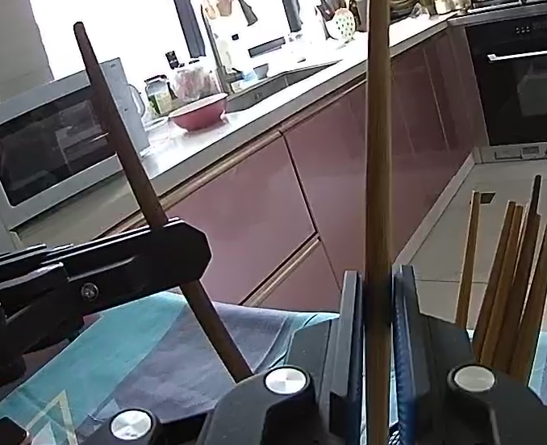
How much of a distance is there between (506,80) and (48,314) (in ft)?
7.65

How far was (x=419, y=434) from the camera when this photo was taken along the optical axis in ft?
0.23

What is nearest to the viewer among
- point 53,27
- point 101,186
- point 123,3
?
point 101,186

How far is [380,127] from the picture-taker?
0.11 m

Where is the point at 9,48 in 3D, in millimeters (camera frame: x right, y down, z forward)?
(-767, -448, 1193)

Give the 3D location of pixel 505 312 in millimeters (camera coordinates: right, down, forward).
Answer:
(104, 43, 207)

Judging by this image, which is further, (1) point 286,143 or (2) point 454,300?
(2) point 454,300

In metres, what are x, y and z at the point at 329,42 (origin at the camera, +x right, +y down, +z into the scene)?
(0.250, -0.849, 2.232)

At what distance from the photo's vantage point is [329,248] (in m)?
1.42

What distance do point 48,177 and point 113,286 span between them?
948 millimetres

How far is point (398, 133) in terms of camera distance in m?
1.76

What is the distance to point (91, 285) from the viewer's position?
146 mm

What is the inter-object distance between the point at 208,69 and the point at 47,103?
812mm

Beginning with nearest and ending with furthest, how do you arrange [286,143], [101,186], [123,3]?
[101,186]
[286,143]
[123,3]

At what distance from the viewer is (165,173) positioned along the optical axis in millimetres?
994

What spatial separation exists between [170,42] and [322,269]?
104.4 cm

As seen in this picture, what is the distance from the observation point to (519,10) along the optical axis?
183.9 centimetres

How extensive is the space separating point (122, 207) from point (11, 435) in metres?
0.53

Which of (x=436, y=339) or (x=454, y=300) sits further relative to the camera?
(x=454, y=300)

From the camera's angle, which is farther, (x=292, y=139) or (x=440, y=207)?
(x=440, y=207)

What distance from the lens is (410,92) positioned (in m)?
1.83

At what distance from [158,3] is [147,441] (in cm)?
190.1

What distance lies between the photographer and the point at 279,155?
4.112 feet
